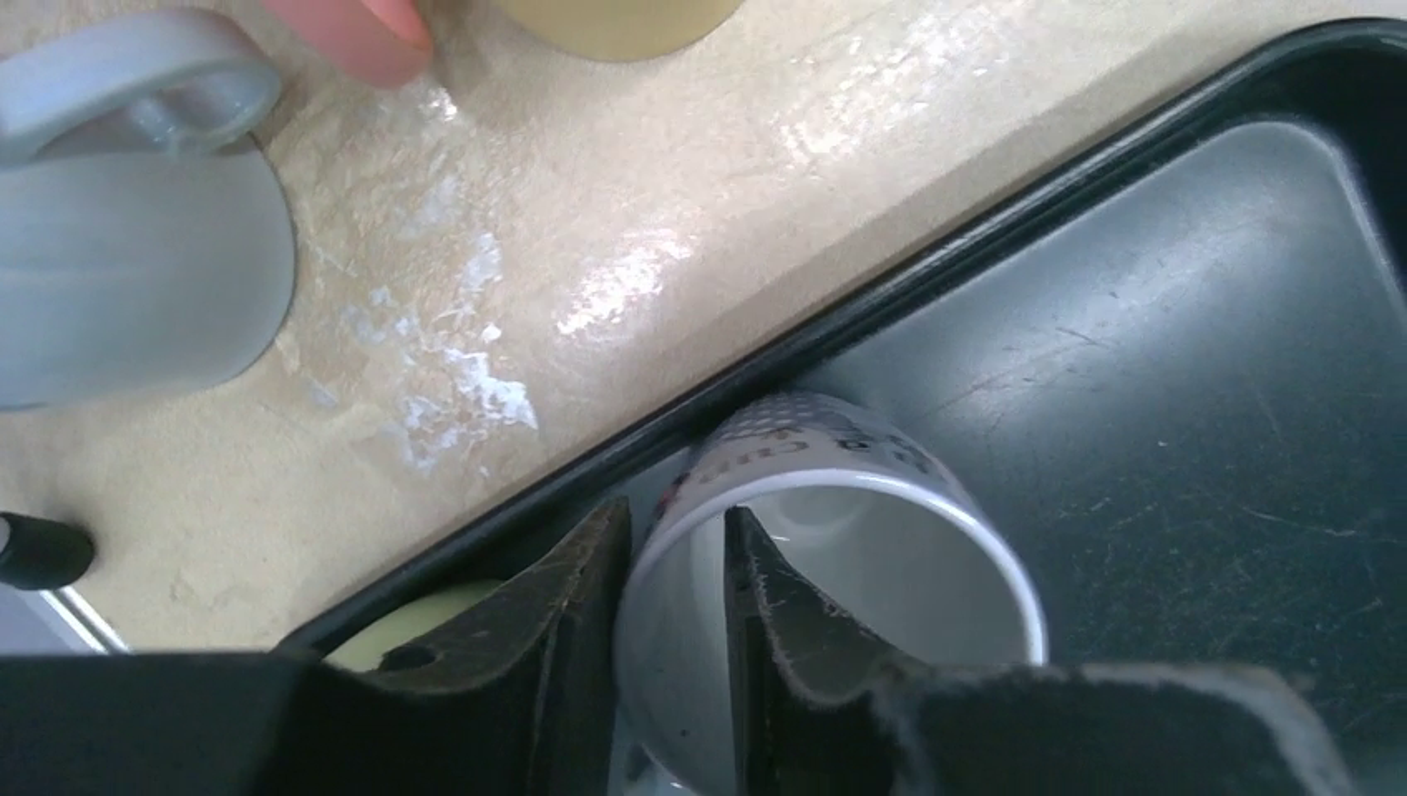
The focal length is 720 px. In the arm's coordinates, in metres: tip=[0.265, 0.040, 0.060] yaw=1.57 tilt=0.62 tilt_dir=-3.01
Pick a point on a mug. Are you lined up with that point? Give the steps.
Mug: at (866, 513)
Where the gripper would land if lowered straight down: (676, 520)
Error right in the picture: about 0.045 m
Error up in the picture: about -0.014 m
Picture right, in the arm's axes = (cos(yaw), sin(yaw)) = (cos(1.57), sin(1.57)) = (0.001, 1.000)
Picture up, in the arm's axes = (-sin(yaw), cos(yaw)) = (-1.000, 0.001)
Move = error right * picture right + error up * picture up = 0.045 * (0.001, 1.000) + (-0.014) * (-1.000, 0.001) = (0.014, 0.045) m
Target = tip + move = (0.265, 0.040) + (0.014, 0.045) = (0.279, 0.085) m
Distance to move = sqrt(0.014^2 + 0.045^2) = 0.047 m
Lined up (within 0.02 m)? 0.047 >= 0.02, so no
